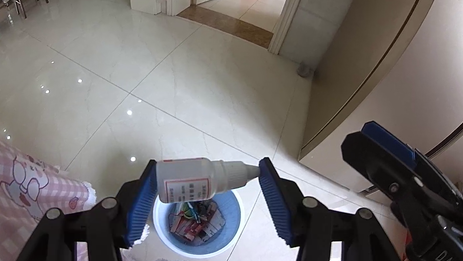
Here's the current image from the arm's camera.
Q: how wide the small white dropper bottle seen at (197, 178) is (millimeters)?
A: 21 mm
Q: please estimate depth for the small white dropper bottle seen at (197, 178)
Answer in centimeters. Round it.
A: 9 cm
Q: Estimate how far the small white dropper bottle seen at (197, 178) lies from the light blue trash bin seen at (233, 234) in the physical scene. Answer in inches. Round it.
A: 21 in
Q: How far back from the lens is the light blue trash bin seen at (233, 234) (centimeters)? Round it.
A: 50 cm
